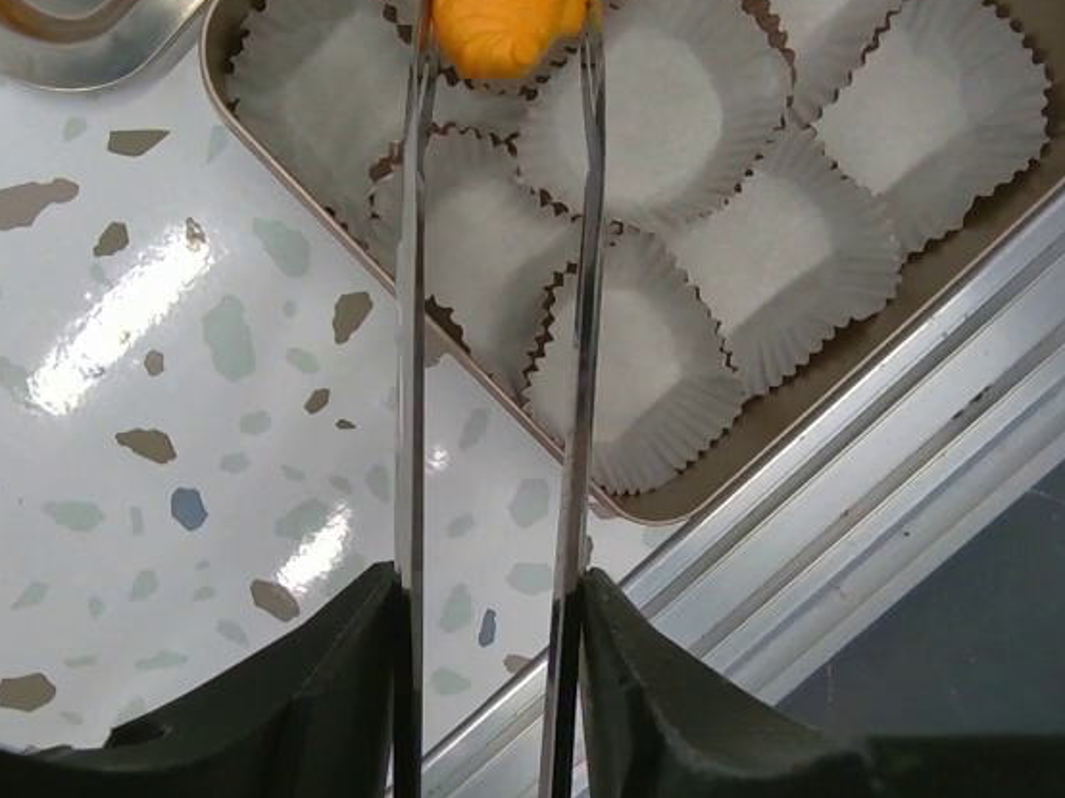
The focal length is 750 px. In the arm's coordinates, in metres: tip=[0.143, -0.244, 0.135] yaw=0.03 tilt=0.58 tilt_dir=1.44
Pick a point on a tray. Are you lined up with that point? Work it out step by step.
Tray: pixel (1058, 25)
Spot straight below the gripper: (464, 428)
Offset right in the image ≈ 0.165 m
Offset up in the image ≈ 0.124 m
Image right, in the arm's axes = (cos(yaw), sin(yaw)) = (cos(0.03), sin(0.03)) = (1.000, 0.030)
Image up, in the arm's axes = (-sin(yaw), cos(yaw)) = (-0.030, 1.000)
Move = offset right × image right + offset up × image up = 0.165 × (1.000, 0.030) + 0.124 × (-0.030, 1.000) = (0.161, 0.129) m
New position = tip + move = (0.143, -0.244) + (0.161, 0.129) = (0.304, -0.115) m
Length of the move = √(0.161² + 0.129²) = 0.206 m
Lined up (within 0.02 m)? 0.206 ≥ 0.02, so no
